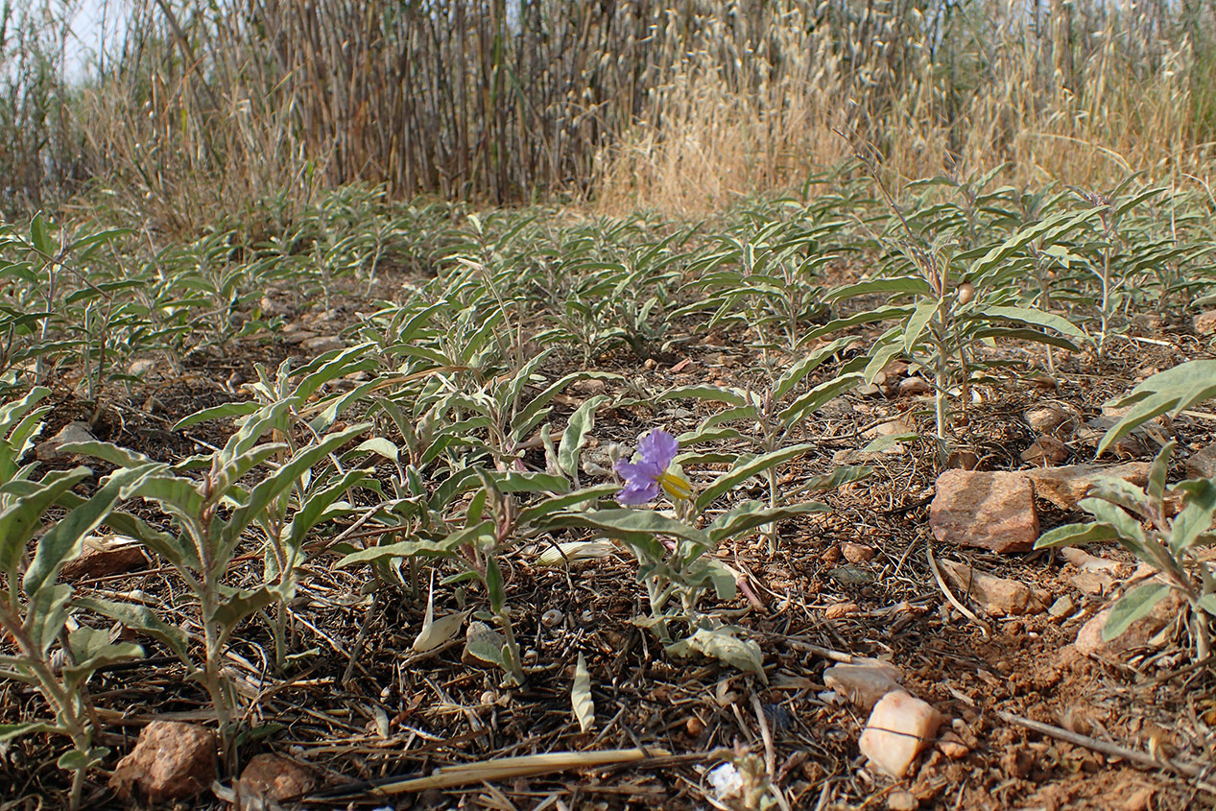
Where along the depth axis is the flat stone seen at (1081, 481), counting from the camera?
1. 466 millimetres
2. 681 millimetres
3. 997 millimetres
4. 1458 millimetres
1
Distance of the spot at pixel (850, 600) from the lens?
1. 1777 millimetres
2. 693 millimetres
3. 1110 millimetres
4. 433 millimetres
4
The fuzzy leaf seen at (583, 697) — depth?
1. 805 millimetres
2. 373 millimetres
2
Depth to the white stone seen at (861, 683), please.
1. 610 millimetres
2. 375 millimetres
2
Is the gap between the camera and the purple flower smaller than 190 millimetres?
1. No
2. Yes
1
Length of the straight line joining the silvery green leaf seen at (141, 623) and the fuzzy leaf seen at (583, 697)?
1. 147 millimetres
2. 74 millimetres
1
